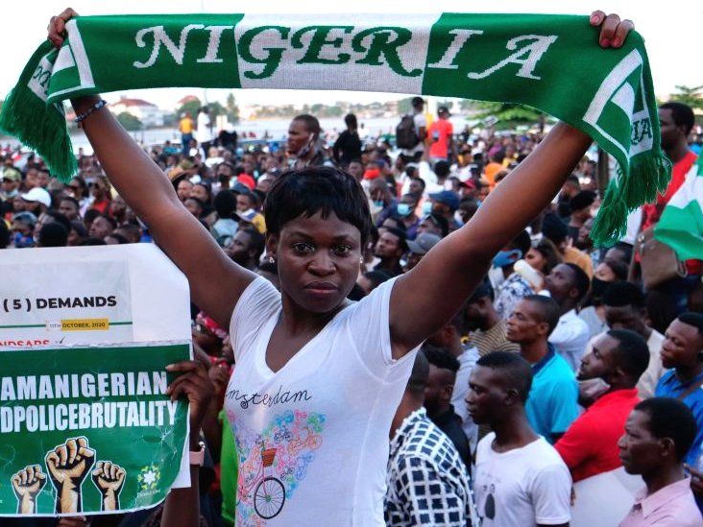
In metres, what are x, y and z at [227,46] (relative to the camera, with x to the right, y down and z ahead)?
(-0.30, -0.53, 2.40)

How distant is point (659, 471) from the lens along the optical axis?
3.76 meters

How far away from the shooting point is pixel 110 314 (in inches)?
87.8

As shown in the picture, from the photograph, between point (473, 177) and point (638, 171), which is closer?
point (638, 171)

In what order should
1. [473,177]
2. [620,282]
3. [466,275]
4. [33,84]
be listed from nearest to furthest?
[466,275]
[33,84]
[620,282]
[473,177]

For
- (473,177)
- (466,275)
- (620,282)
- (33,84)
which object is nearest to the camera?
(466,275)

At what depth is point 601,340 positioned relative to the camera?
4755mm

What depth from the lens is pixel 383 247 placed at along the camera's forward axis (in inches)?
296

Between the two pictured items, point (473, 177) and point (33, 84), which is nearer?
point (33, 84)

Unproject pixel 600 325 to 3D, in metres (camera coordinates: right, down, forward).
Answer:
(1.62, 0.41, 6.51)

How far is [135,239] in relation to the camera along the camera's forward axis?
8.44 meters

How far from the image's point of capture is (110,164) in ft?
8.20

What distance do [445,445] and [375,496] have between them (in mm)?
1062

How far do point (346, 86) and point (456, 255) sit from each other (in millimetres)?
564

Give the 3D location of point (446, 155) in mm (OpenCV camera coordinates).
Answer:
(1579, -1798, 16634)

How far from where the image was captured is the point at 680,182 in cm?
657

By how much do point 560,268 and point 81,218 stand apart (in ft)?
20.8

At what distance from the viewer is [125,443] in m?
2.25

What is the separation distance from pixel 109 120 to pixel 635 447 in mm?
2327

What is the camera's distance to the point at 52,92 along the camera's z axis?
2440mm

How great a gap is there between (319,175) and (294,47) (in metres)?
0.32

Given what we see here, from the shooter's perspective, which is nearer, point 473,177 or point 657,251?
point 657,251

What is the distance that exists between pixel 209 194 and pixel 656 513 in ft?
28.7
